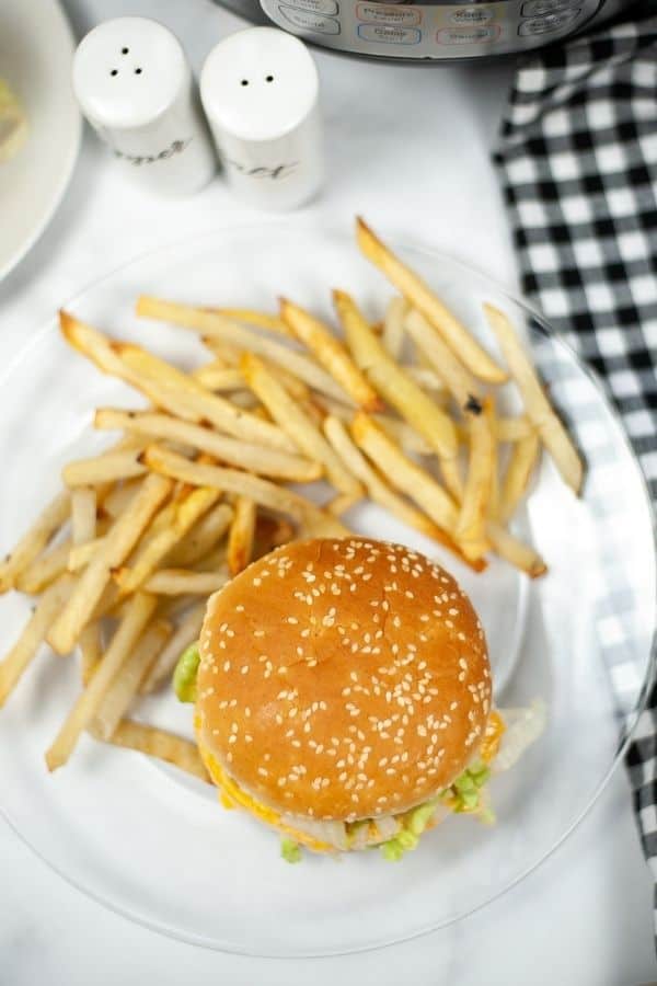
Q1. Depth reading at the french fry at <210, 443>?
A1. 0.648 m

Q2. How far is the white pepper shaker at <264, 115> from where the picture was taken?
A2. 0.614 m

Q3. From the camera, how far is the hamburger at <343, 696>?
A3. 0.590 m

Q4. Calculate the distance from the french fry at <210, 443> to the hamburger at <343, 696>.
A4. 0.123 m

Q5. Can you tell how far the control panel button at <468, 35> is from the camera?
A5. 0.590 m

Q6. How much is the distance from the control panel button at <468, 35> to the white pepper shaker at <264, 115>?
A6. 0.083 m

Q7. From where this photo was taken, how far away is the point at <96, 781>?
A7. 0.675 m

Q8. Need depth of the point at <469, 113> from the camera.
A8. 0.710 m

